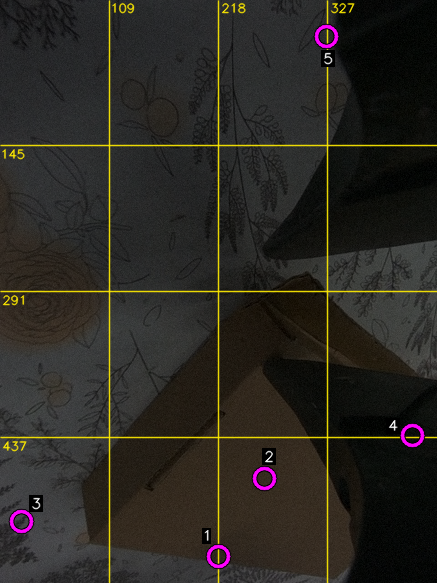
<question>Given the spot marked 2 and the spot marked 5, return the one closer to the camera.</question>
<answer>The spot marked 5</answer>
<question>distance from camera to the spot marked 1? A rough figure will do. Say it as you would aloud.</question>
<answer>Twenty-one centimetres</answer>
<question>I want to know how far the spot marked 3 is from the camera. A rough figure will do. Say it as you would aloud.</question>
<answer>Nineteen centimetres</answer>
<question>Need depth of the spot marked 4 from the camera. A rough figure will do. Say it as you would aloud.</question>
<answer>Six centimetres</answer>
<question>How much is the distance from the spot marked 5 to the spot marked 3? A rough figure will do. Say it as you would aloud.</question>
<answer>Twenty-five centimetres</answer>
